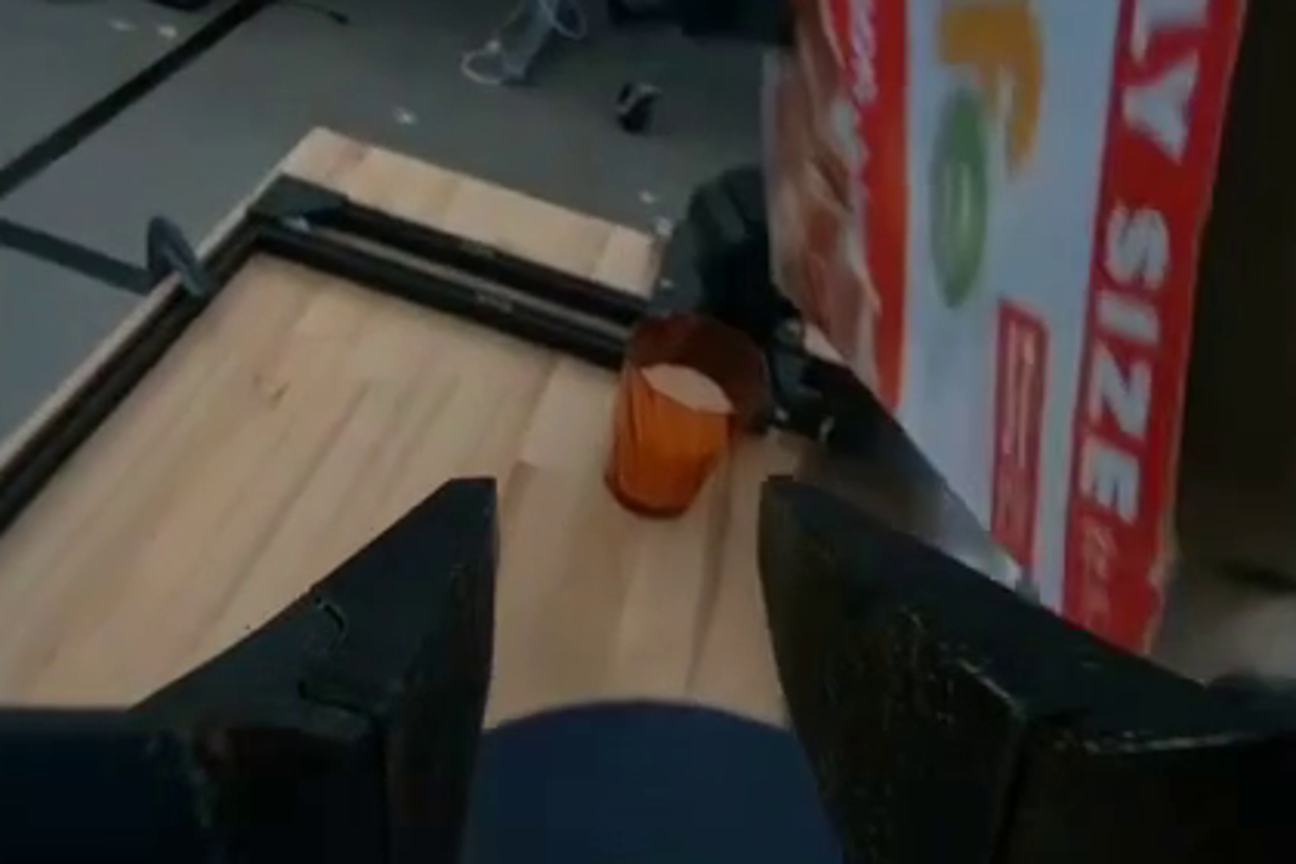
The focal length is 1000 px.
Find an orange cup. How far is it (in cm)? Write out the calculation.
Pixel: (692, 371)
Edge pixels: (661, 515), (709, 321)
Span in pixels = √((709 − 661)² + (515 − 321)²) = 200 px
True span ≈ 13.0 cm
Distance from the camera = focal length × true span ÷ span in pixels = 1000 × 13.0 ÷ 200 = 65.0 cm
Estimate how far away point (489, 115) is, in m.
2.804
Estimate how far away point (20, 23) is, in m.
2.686
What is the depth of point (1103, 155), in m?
0.159
